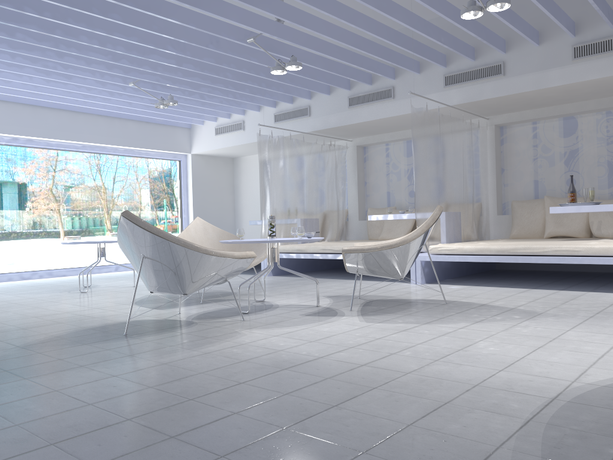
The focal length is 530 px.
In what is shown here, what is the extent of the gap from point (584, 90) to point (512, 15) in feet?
4.52

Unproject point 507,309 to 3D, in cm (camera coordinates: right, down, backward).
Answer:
(140, 56, -371)

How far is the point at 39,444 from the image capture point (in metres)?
1.57

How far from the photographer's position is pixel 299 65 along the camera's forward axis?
17.5 feet

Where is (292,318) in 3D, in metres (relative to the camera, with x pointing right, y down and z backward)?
(-0.10, 0.60, -3.61)

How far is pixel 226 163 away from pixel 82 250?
3092mm

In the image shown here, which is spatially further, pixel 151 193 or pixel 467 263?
pixel 151 193

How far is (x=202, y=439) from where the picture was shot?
157cm

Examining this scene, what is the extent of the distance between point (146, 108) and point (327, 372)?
671cm

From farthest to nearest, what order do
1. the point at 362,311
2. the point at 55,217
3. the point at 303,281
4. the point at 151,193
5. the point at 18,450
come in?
the point at 151,193
the point at 55,217
the point at 303,281
the point at 362,311
the point at 18,450

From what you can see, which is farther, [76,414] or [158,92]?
[158,92]

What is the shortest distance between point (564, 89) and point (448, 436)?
5162mm

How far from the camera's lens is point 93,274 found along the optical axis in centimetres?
811

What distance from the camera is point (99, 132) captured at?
26.9 ft

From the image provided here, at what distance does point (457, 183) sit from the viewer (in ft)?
20.5

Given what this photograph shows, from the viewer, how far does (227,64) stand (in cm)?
599

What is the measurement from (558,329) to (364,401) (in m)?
1.67

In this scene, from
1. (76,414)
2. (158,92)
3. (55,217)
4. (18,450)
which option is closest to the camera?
(18,450)

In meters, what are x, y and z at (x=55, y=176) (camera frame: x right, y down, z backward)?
(-4.45, -0.95, -9.44)

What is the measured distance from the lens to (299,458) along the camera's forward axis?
4.66 feet

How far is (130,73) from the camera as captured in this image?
6240 millimetres

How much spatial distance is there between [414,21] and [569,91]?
2.01 m

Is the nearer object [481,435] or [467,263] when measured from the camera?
[481,435]
